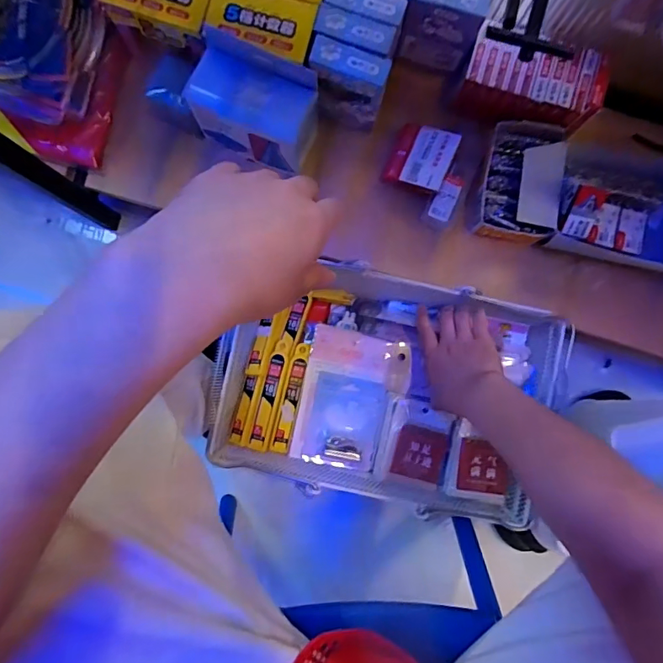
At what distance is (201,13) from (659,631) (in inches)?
23.75

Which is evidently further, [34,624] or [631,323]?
[631,323]

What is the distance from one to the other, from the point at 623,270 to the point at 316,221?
50.1 centimetres

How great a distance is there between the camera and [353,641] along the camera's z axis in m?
0.351

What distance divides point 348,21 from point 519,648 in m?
0.572

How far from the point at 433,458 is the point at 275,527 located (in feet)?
0.900

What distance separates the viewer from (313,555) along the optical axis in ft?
2.211

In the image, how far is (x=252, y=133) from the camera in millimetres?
506

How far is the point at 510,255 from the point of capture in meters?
0.596

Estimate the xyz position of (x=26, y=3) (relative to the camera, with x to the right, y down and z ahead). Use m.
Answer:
(-0.337, -0.362, 0.522)

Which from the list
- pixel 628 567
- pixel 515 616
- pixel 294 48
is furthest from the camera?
pixel 294 48

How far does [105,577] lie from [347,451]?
0.329m

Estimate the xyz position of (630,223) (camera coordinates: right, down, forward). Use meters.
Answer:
(0.358, -0.129, 0.565)

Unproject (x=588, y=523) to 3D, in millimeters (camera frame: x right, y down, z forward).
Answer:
(148, 111, 273)

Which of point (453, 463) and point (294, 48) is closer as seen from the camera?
point (294, 48)

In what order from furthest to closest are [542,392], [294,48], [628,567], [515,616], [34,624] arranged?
[542,392], [294,48], [515,616], [628,567], [34,624]

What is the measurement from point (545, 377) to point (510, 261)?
155 millimetres

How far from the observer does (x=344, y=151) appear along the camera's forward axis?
23.03 inches

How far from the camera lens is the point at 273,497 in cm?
68.5

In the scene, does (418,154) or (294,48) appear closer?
(294,48)

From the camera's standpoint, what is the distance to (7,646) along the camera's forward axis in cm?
20.8

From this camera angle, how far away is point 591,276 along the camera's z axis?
1.944 ft

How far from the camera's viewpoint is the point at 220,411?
516 mm
